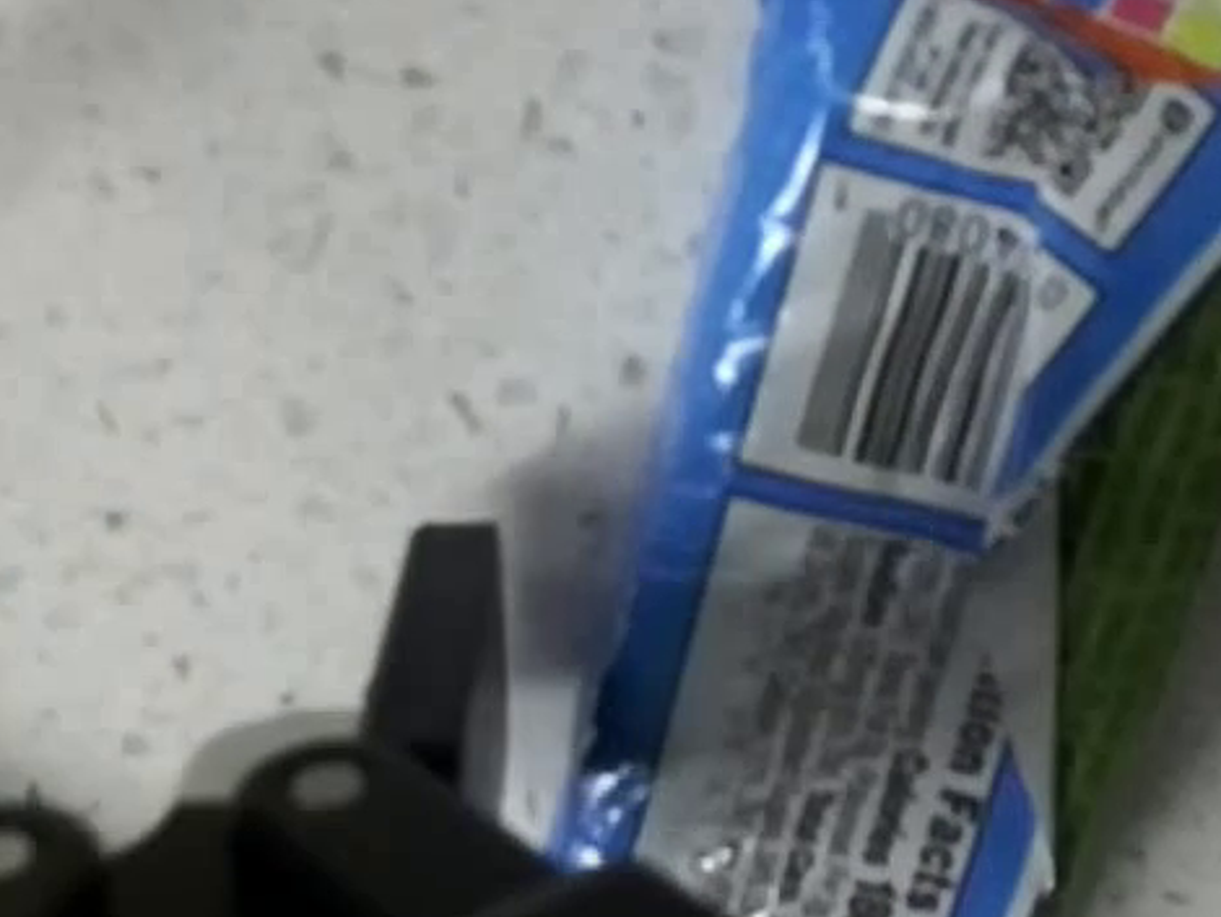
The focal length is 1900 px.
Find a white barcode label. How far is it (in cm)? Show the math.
Pixel: (933, 307)
Opposite edges: (880, 493), (964, 201)
Apparent size = sqrt((964 - 880)^2 + (493 - 201)^2) = 304 px
True size: about 2.3 cm
Depth = focal length * true size / apparent size = 1900 * 2.3 / 304 = 14.4 cm
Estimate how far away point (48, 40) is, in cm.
15.3
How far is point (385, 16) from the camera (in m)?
0.151
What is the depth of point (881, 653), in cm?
14.6
